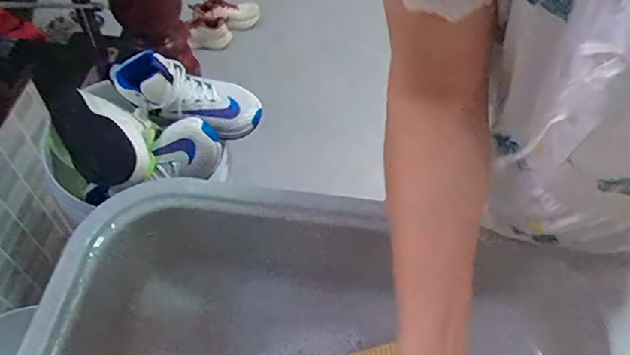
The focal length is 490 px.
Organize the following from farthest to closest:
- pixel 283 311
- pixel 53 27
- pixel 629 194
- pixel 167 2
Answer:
pixel 53 27 > pixel 167 2 > pixel 283 311 > pixel 629 194

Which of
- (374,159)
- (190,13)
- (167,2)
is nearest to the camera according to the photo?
(167,2)

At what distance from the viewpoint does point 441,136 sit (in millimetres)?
351

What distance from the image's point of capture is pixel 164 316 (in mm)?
562

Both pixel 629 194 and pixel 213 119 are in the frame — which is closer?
pixel 629 194

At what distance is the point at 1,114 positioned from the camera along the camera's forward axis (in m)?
0.908

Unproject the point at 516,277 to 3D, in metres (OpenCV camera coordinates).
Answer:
(0.232, 0.115, 0.563)

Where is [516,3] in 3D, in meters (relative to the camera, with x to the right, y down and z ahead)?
(0.113, -0.098, 0.275)

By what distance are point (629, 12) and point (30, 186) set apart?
1103 millimetres

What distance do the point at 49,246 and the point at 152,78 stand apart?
56.7cm

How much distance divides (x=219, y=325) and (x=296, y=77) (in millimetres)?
1395

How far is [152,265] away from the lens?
1.787 ft

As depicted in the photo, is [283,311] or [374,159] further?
[374,159]

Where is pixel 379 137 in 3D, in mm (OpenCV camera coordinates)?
(305, -191, 2323)

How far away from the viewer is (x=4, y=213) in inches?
38.39

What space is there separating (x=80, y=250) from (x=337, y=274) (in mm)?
305

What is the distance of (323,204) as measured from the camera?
0.528m

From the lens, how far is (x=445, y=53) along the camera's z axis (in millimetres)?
322

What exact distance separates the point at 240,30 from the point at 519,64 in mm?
1461

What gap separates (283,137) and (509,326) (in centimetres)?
139.9

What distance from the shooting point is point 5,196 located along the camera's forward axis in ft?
3.189

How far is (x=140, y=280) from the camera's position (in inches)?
21.36

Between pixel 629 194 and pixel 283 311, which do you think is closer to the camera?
pixel 629 194
